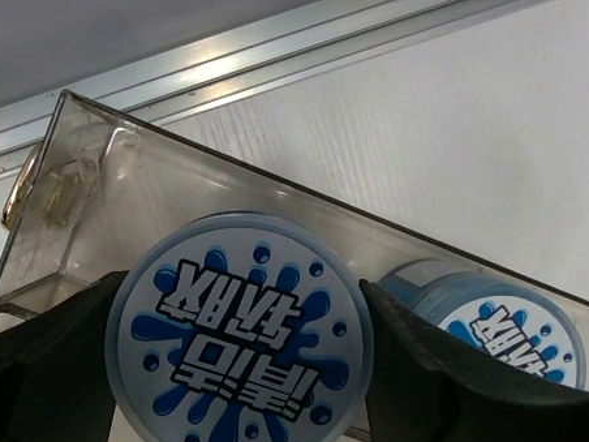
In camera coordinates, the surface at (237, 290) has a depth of 11.7 centimetres.
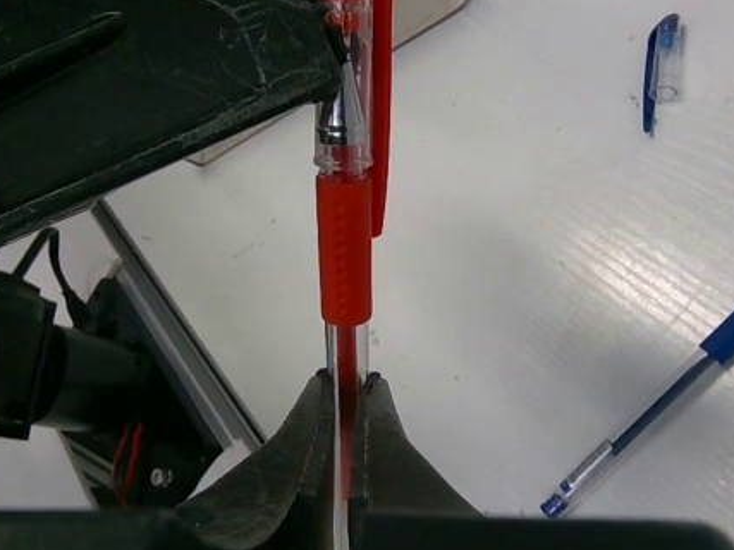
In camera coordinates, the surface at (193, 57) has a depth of 11.1 centimetres.
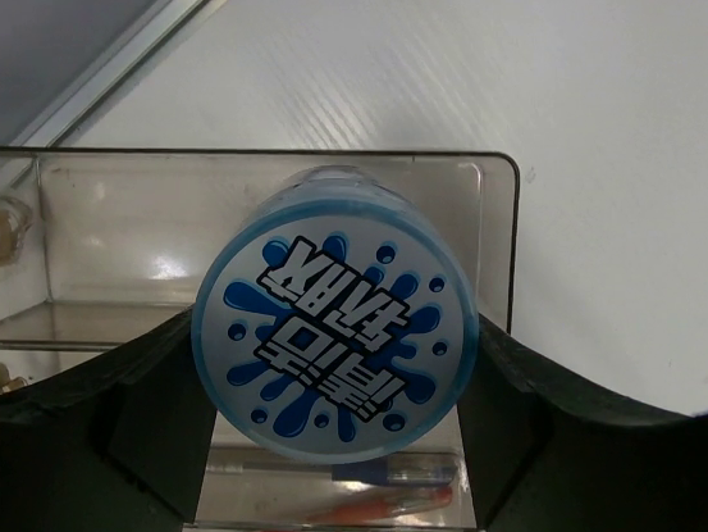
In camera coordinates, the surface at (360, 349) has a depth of 11.1 centimetres.
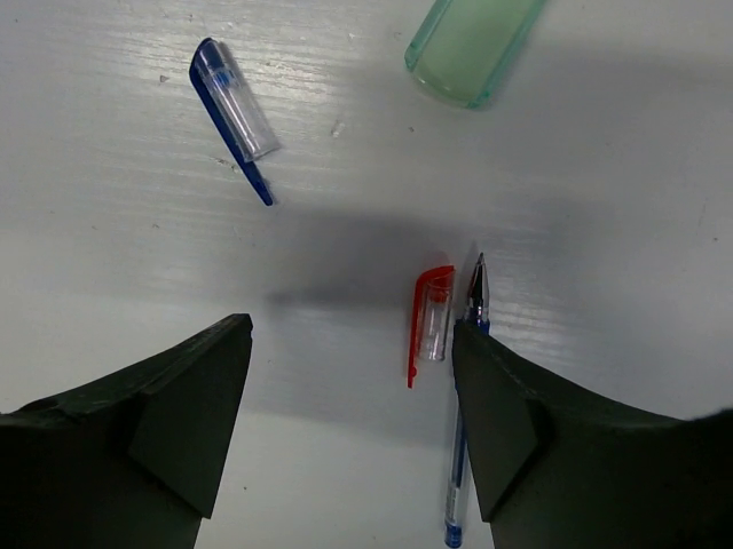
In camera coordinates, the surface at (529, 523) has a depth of 7.9 centimetres.
